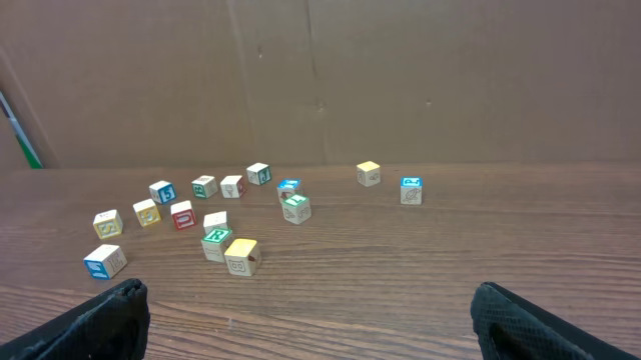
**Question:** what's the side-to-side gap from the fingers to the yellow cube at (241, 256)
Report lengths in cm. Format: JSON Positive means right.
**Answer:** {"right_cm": -8.8}

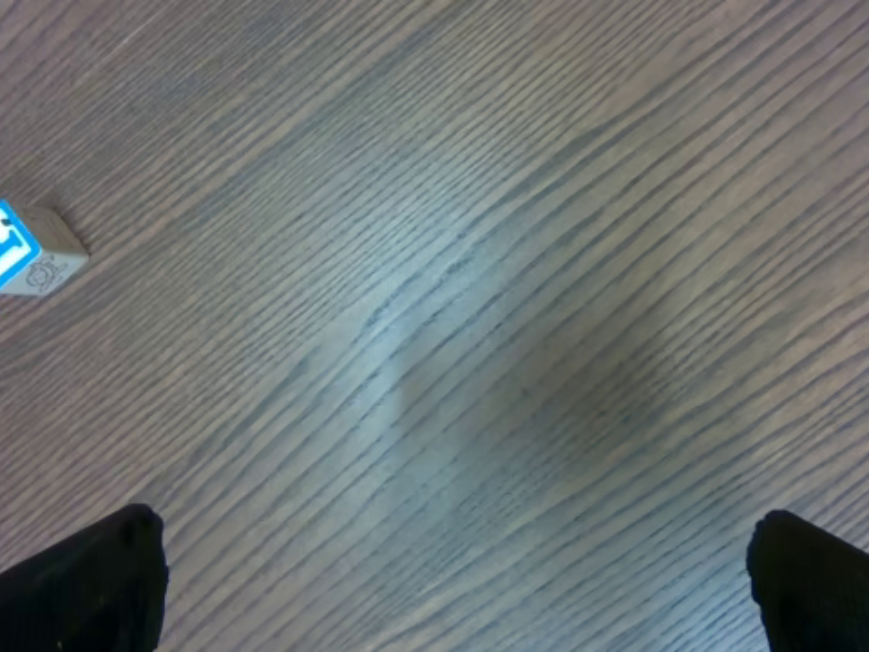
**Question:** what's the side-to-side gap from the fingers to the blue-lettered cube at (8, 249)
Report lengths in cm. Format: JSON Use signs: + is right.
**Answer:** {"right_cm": -19.9}

